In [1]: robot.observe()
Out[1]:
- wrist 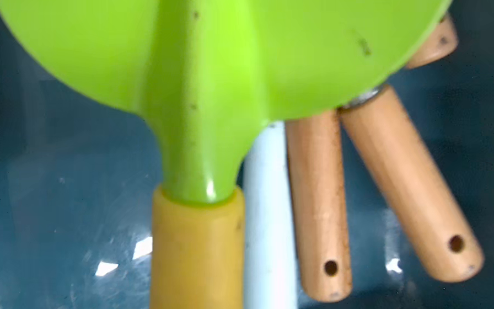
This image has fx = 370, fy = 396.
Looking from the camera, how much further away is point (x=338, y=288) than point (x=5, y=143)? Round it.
0.03 metres.

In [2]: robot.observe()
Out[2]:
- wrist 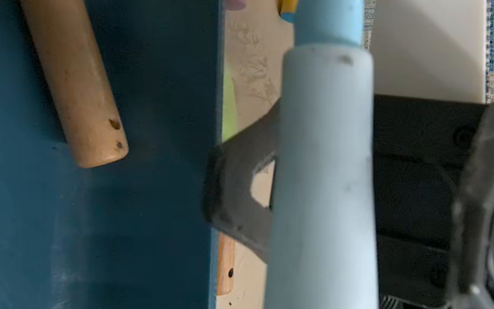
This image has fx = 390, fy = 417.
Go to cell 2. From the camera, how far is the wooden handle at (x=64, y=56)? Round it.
0.18 metres.

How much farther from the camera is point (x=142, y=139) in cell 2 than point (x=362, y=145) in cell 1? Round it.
0.04 metres.

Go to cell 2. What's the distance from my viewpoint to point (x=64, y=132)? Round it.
0.19 metres.

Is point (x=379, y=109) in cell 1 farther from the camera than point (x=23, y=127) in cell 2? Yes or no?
No.

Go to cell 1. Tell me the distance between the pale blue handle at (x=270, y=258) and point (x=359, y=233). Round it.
0.05 metres.

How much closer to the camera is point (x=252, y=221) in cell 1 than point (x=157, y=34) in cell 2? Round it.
0.03 metres.

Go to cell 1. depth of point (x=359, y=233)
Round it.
0.20 metres.

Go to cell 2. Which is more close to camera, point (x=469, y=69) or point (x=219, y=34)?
Point (x=469, y=69).

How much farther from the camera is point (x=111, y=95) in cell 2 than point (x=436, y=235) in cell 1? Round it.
0.03 metres.

